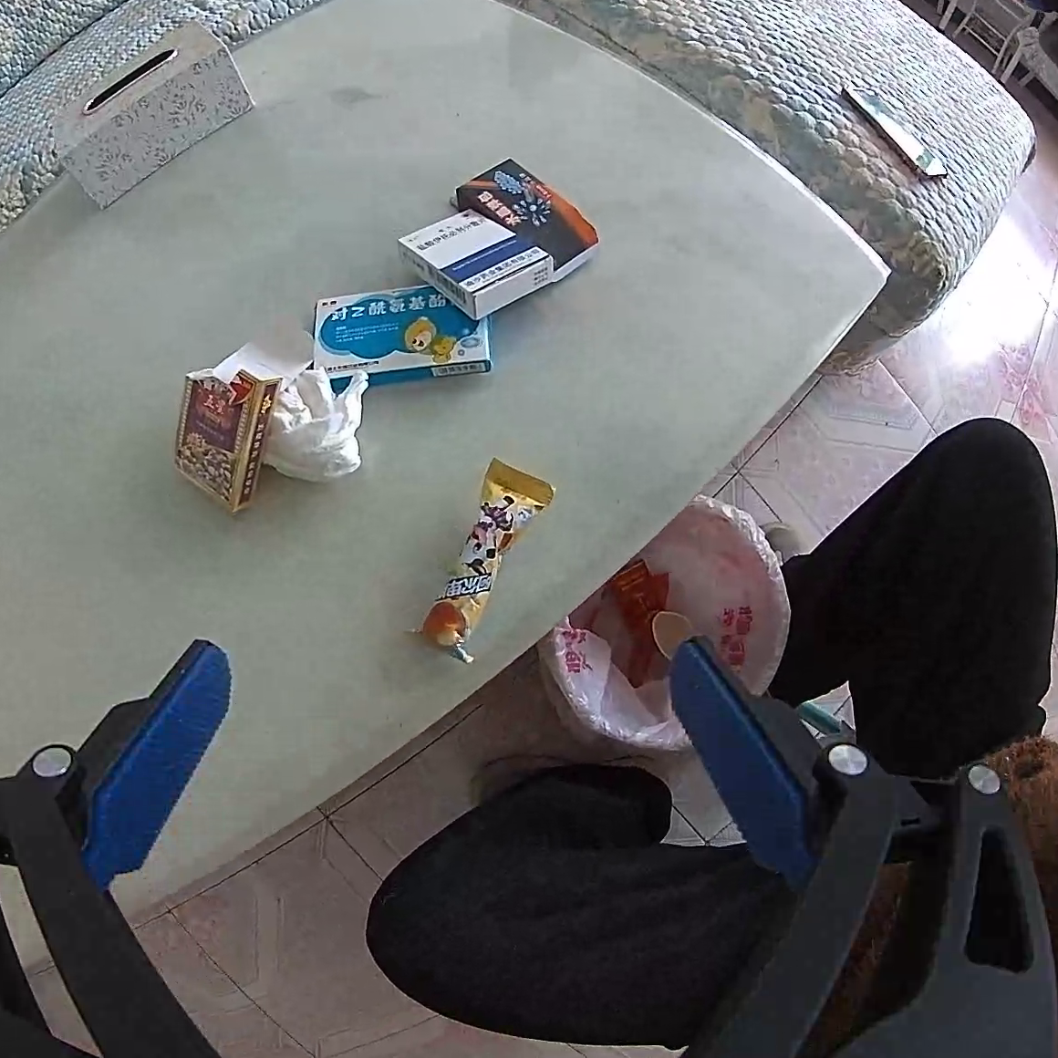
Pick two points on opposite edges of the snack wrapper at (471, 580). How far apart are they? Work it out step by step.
Real size ≈ 10.5 cm
Edge pixels: (439, 647), (524, 474)
Size in the image = √((524 - 439)² + (647 - 474)²) = 193 px
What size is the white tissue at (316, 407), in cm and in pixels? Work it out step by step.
Real size ≈ 6.6 cm
Edge pixels: (309, 481), (321, 368)
Size in the image = √((321 - 309)² + (481 - 368)²) = 114 px
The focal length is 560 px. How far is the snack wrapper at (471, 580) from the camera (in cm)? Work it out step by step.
Depth = focal length · real size / size in the image = 560 · 10.5 / 193 = 30.5 cm
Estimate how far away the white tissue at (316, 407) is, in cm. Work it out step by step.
Depth = focal length · real size / size in the image = 560 · 6.6 / 114 = 32.4 cm
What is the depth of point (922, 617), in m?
0.344
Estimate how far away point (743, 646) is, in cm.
55.0
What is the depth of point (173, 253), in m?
0.404
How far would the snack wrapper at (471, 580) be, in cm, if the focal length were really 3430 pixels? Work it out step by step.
Depth = focal length · real size / size in the image = 3430 · 10.5 / 193 = 186.6 cm
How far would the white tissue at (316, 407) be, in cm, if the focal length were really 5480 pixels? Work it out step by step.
Depth = focal length · real size / size in the image = 5480 · 6.6 / 114 = 317.3 cm
